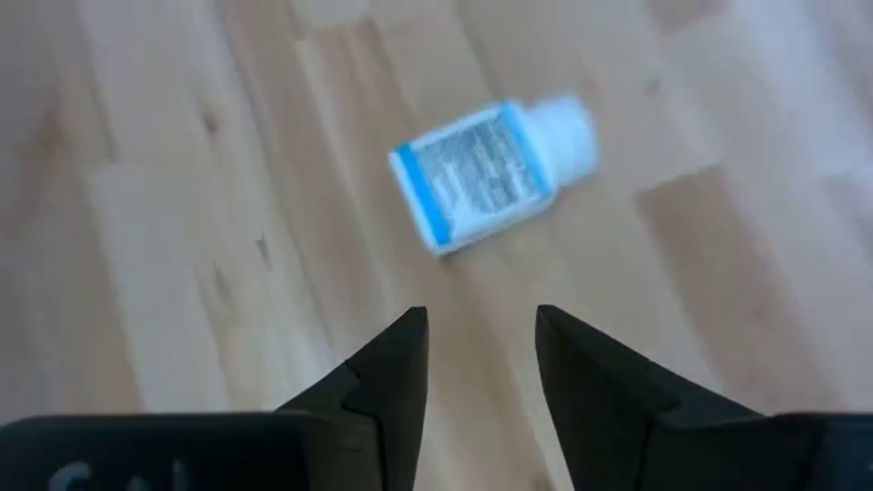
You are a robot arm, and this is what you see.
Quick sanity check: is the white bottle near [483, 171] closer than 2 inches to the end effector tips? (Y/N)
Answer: N
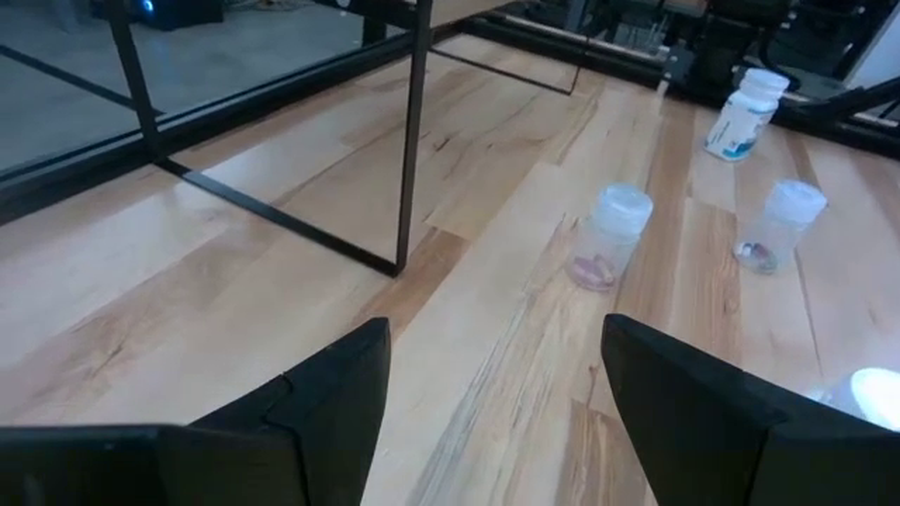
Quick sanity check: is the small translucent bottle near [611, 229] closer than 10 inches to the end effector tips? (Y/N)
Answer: Y
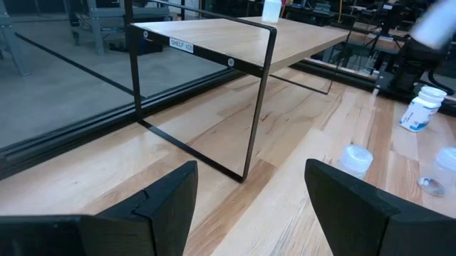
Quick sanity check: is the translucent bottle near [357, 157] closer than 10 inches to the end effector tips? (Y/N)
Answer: Y
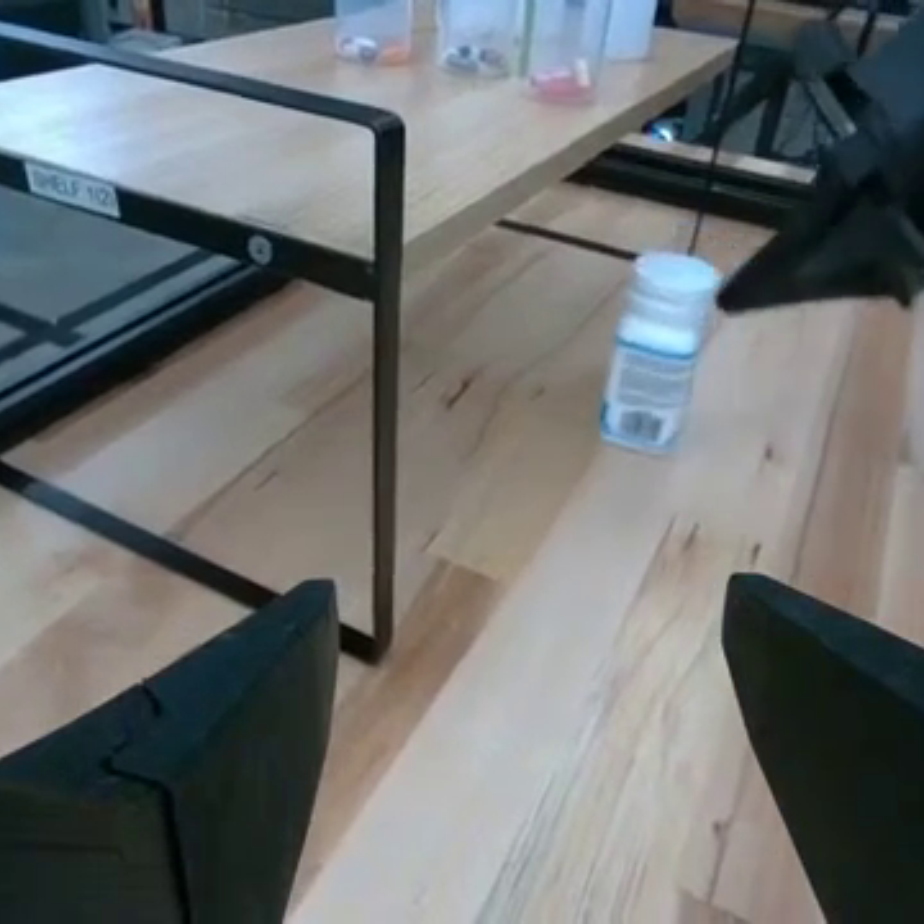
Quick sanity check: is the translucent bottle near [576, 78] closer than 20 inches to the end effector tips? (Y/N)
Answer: Y
